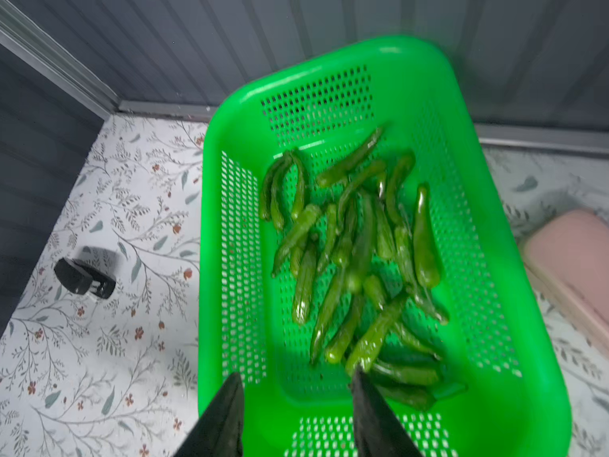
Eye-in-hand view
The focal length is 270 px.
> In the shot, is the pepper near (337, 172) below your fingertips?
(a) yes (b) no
b
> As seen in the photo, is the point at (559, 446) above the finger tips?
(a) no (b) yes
a
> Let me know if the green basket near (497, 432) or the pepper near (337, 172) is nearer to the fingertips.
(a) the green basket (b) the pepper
a
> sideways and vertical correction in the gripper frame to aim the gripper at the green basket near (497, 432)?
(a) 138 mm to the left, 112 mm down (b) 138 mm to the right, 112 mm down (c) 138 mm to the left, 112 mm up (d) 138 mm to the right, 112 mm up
b
